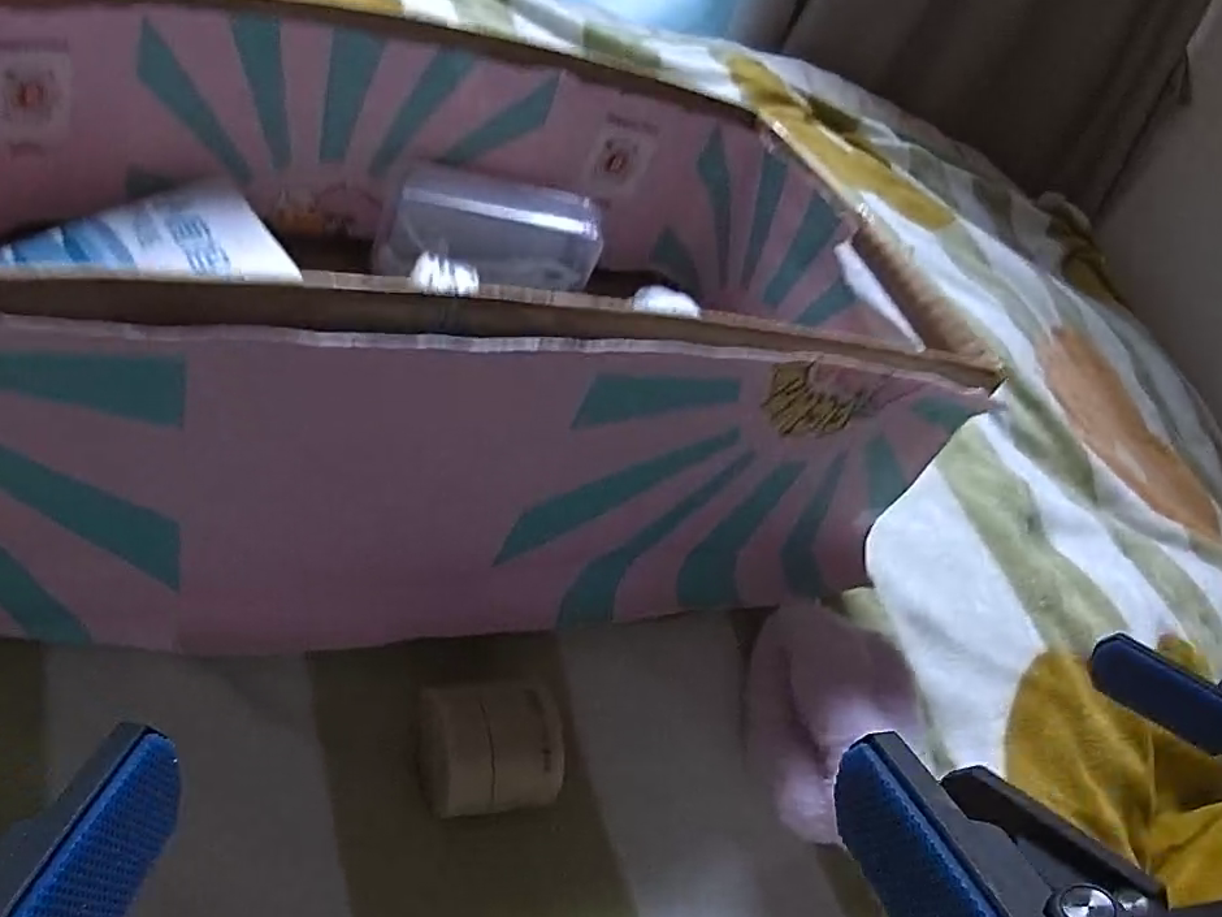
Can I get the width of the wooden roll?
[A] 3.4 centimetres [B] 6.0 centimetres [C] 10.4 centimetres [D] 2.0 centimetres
A
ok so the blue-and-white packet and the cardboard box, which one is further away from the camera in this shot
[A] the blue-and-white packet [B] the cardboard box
A
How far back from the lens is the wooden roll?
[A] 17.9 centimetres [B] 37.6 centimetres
A
